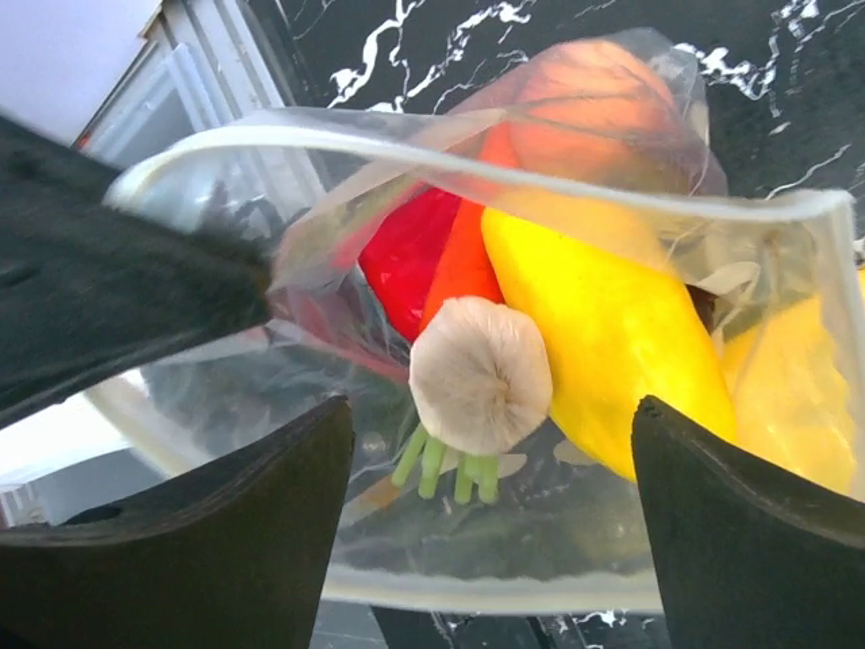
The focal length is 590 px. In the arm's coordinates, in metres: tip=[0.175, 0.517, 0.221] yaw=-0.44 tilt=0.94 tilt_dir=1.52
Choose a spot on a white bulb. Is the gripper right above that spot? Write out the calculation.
White bulb: pixel (481, 373)
Going straight down, the gripper lands at: (524, 384)
Offset right in the picture ~ -0.012 m
Offset up in the picture ~ 0.003 m
Picture right, in the arm's axes = (cos(yaw), sin(yaw)) = (cos(-0.44), sin(-0.44)) = (0.905, -0.426)
Picture up, in the arm's axes = (-sin(yaw), cos(yaw)) = (0.426, 0.905)
Move = offset right * picture right + offset up * picture up = -0.012 * (0.905, -0.426) + 0.003 * (0.426, 0.905) = (-0.010, 0.008) m
New position = tip + move = (0.175, 0.517) + (-0.010, 0.008) = (0.165, 0.525) m
Distance to move = sqrt((-0.010)**2 + 0.008**2) = 0.013 m
Lined up (within 0.02 m)? 0.013 < 0.02, so yes
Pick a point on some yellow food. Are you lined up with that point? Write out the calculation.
Yellow food: pixel (600, 325)
Going straight down, the gripper lands at: (524, 384)
Offset right in the picture ~ 0.019 m
Offset up in the picture ~ 0.019 m
Picture right, in the arm's axes = (cos(yaw), sin(yaw)) = (cos(-0.44), sin(-0.44)) = (0.905, -0.426)
Picture up, in the arm's axes = (-sin(yaw), cos(yaw)) = (0.426, 0.905)
Move = offset right * picture right + offset up * picture up = 0.019 * (0.905, -0.426) + 0.019 * (0.426, 0.905) = (0.025, 0.009) m
New position = tip + move = (0.175, 0.517) + (0.025, 0.009) = (0.200, 0.526) m
Distance to move = sqrt(0.025**2 + 0.009**2) = 0.027 m
Lined up (within 0.02 m)? 0.027 >= 0.02, so no
